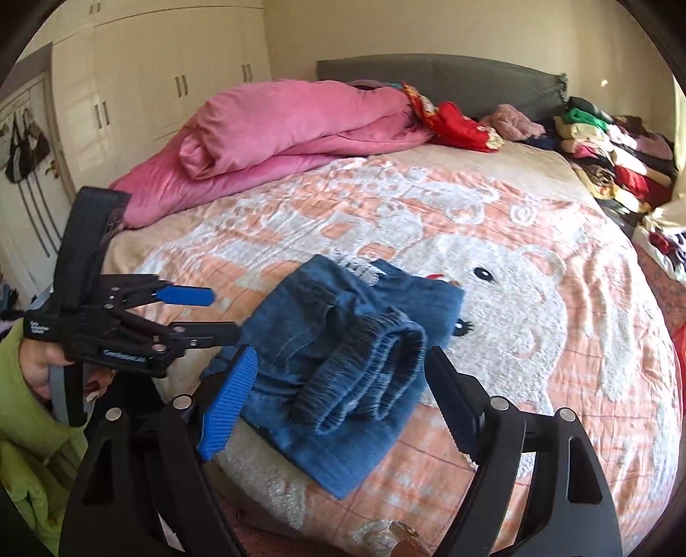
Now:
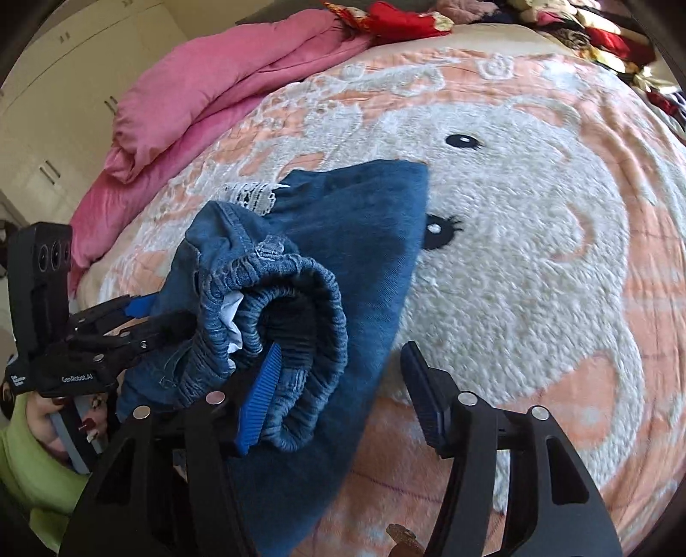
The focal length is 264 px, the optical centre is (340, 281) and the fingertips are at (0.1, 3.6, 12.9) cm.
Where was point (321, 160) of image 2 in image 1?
[392, 255]
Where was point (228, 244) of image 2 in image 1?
[359, 299]
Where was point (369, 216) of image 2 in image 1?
[434, 311]
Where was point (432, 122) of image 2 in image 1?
[468, 254]
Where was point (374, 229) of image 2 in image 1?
[435, 319]
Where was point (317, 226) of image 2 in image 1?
[406, 307]
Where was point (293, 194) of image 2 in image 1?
[388, 280]
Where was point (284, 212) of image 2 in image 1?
[381, 290]
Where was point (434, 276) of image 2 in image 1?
[454, 349]
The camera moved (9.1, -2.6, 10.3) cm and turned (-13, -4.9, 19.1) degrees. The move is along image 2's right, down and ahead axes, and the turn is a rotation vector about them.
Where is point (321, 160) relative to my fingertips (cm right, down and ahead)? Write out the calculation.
Match in image 1: (392, 255)
Lens distortion: small
Without the rotation = (392, 255) rotated by (13, 4.9, -19.1) degrees = (397, 171)
Disparity in x = 397 − 321 = 76 px
Pixels from centre = 397 − 340 = 57 px
Depth = (focal length × move right − pixels from centre × move ahead) ÷ disparity = (264 × 9.1 − 57 × 10.3) ÷ 76 = (2402.4 − 587.1) ÷ 76 = 1815.3 ÷ 76 = 23.9 cm
Right of the camera ≈ -1.8 cm
Down from the camera ≈ -11.8 cm
From the fingertips = (right, down, depth) − fingertips = (-1.8, -11.8, 23.9) − (0.1, 3.6, 12.9) = (-1.9, -15.4, 11.0) cm
Between the fingers? no
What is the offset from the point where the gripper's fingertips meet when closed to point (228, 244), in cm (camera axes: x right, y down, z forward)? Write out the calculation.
Match in image 1: (359, 299)
Lens distortion: small
Without the rotation = (359, 299) rotated by (13, 4.9, -19.1) degrees = (377, 228)
Disparity in x = 377 − 228 = 149 px
Pixels from centre = 377 − 340 = 37 px
Depth = (focal length × move right − pixels from centre × move ahead) ÷ disparity = (264 × 9.1 − 37 × 10.3) ÷ 149 = (2402.4 − 381.1) ÷ 149 = 2021.3 ÷ 149 = 13.6 cm
Right of the camera ≈ -6.2 cm
Down from the camera ≈ -2.0 cm
From the fingertips = (right, down, depth) − fingertips = (-6.2, -2.0, 13.6) − (0.1, 3.6, 12.9) = (-6.3, -5.6, 0.7) cm
Between the fingers? no
